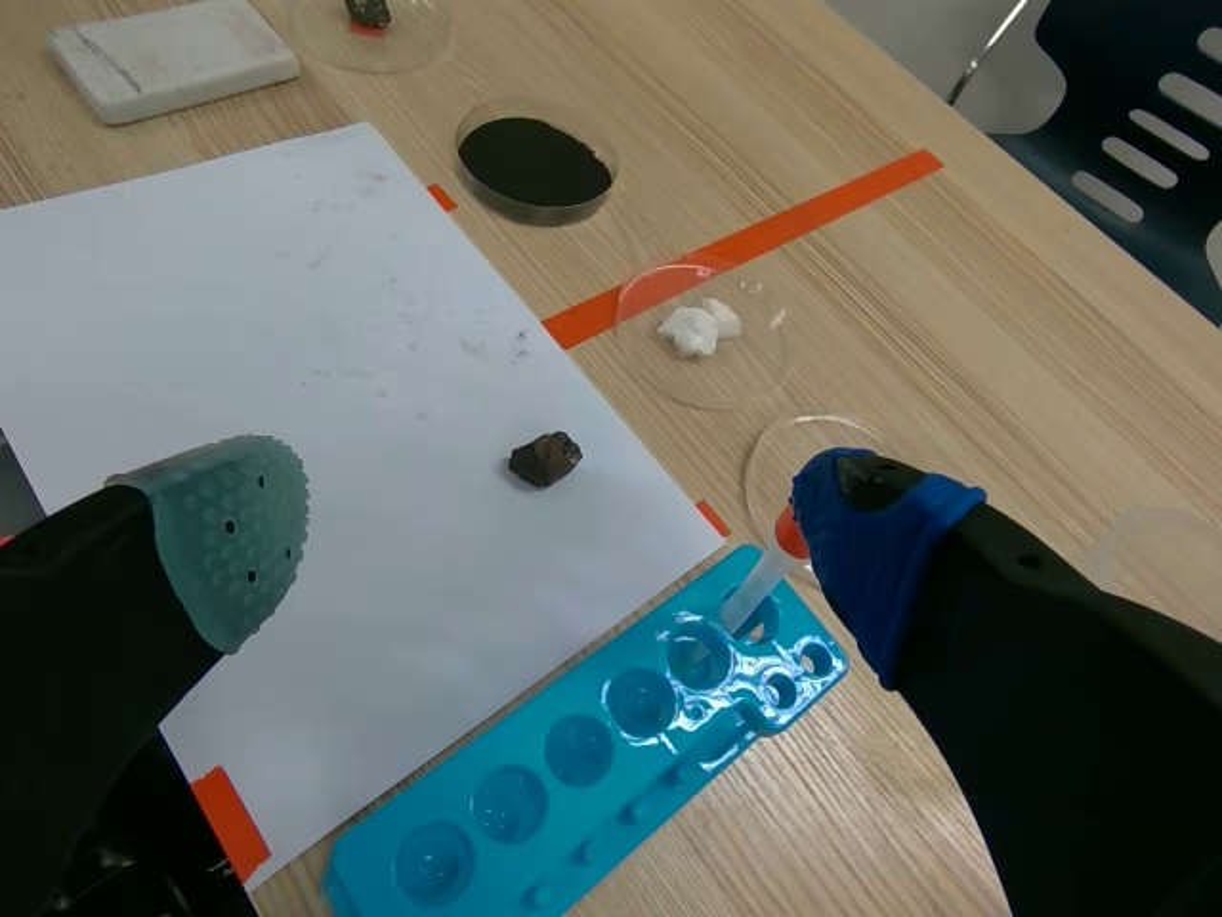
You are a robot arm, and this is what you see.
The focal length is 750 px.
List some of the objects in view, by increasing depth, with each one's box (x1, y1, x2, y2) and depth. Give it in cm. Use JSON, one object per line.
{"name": "orange tape strip", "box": [191, 766, 269, 883], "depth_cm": 23.3}
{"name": "blue test tube rack", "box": [325, 546, 848, 917], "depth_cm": 23.8}
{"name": "dark brown rock", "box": [508, 432, 582, 487], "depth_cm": 30.3}
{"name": "white paper sheet", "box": [0, 126, 720, 886], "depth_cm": 30.5}
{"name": "clear petri dish", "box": [745, 413, 886, 546], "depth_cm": 35.8}
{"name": "white mineral chunk", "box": [659, 306, 718, 357], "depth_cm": 36.4}
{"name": "orange tape strip", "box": [542, 151, 941, 350], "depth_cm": 37.1}
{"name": "clear petri dish", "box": [1092, 508, 1222, 640], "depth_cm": 37.3}
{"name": "clear petri dish", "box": [615, 256, 790, 409], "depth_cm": 37.6}
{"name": "white mineral chunk", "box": [703, 298, 743, 340], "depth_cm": 37.7}
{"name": "black powder", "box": [458, 117, 613, 208], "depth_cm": 40.8}
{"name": "clear petri dish", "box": [454, 97, 619, 225], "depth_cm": 40.9}
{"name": "dark blue chair", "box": [993, 0, 1222, 325], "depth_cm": 94.1}

